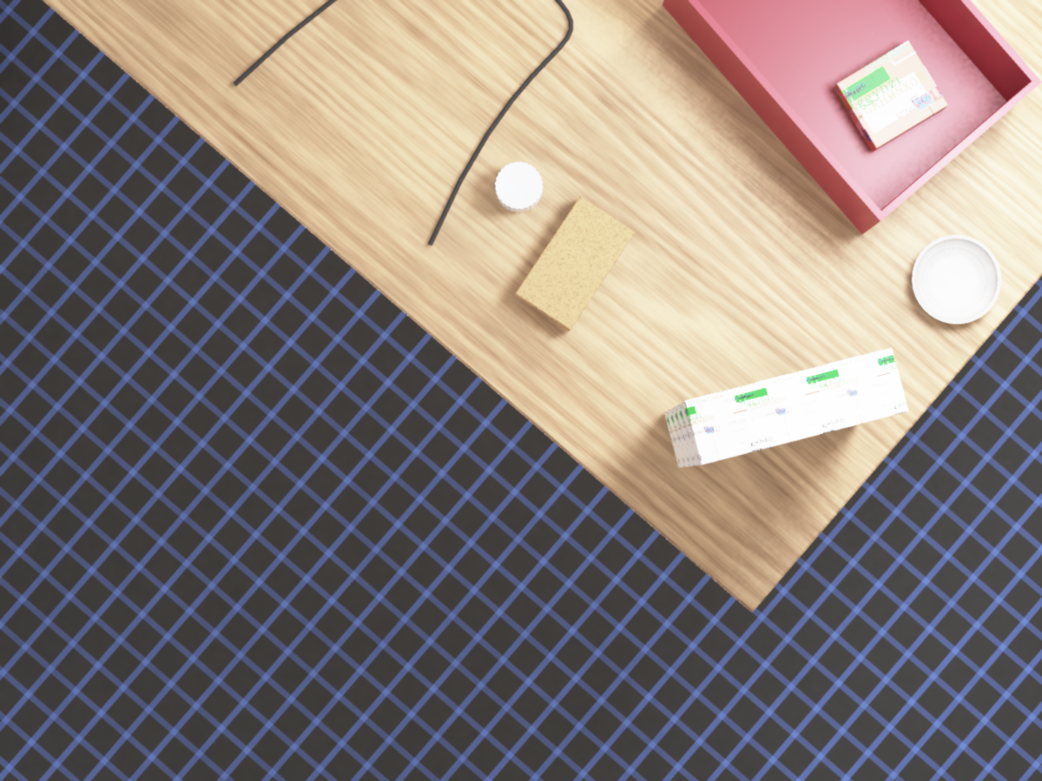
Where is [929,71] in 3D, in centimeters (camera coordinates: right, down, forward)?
(40.2, -31.4, 233.4)

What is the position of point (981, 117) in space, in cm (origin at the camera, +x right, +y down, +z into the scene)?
(45.2, -26.8, 233.2)

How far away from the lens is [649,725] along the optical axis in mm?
3174

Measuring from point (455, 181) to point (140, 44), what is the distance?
1.112 feet

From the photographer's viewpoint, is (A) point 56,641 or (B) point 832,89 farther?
(A) point 56,641

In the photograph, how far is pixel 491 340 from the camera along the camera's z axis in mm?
2326

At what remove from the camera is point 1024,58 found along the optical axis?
233.7 cm

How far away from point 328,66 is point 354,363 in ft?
2.96

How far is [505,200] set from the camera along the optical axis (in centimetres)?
229.9

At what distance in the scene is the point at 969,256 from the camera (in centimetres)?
232.3

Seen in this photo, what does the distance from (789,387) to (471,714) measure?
1262 millimetres

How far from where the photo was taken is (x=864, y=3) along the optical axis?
233.6cm

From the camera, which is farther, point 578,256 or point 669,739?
point 669,739

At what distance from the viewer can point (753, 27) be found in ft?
7.66

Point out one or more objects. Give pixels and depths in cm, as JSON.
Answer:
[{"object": "cap", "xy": [518, 187], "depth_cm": 230.0}, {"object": "bowl", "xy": [956, 279], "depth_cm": 232.4}]

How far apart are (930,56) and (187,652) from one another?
1.38m

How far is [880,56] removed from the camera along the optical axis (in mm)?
2334
